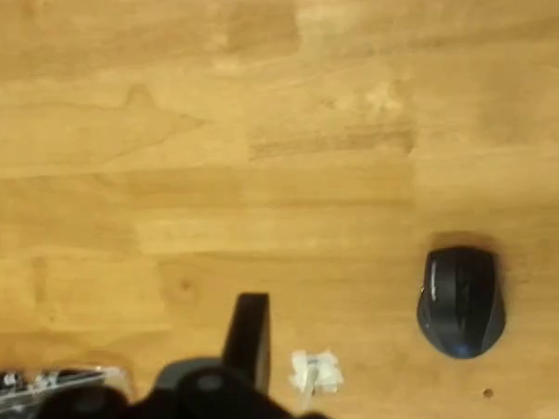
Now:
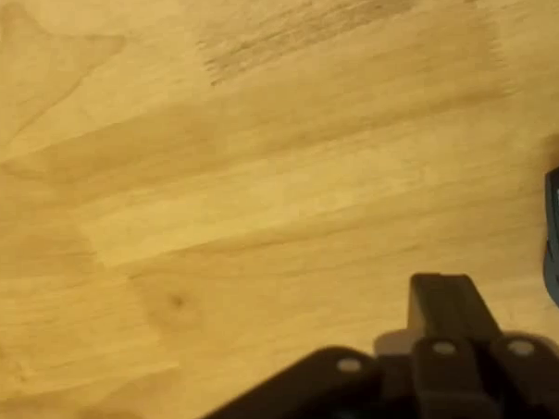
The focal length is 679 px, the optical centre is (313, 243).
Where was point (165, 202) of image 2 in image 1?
[198, 220]
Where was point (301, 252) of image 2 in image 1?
[276, 269]
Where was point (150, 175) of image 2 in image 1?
[193, 202]
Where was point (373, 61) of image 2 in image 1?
[346, 170]
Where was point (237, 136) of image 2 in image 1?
[256, 192]
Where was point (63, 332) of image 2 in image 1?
[96, 291]
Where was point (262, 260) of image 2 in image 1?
[250, 269]
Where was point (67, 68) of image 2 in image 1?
[161, 128]
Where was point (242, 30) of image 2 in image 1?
[276, 135]
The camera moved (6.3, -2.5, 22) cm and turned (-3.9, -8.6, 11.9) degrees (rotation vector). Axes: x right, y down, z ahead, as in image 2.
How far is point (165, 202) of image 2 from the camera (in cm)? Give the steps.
In image 1: (198, 220)
Lens distortion: small
Corrected for the turn = (198, 220) rotated by (3.9, 8.6, -11.9) degrees = (293, 188)
Parallax in x = 293 − 165 = 128 px
Pixels from centre = 293 − 313 = -20 px
Depth = (focal length × move right − pixels from centre × move ahead) / parallax = (679 × 6.3 − (-20) × 22) / 128 = (4277.7 − (-440)) / 128 = 4717.7 / 128 = 36.9 cm
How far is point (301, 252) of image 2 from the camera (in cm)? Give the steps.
In image 1: (276, 269)
Lens distortion: small
Corrected for the turn = (276, 269) rotated by (3.9, 8.6, -11.9) degrees = (379, 220)
Parallax in x = 379 − 301 = 78 px
Pixels from centre = 379 − 313 = 66 px
Depth = (focal length × move right − pixels from centre × move ahead) / parallax = (679 × 6.3 − 66 × 22) / 78 = (4277.7 − 1452) / 78 = 2825.7 / 78 = 36.2 cm
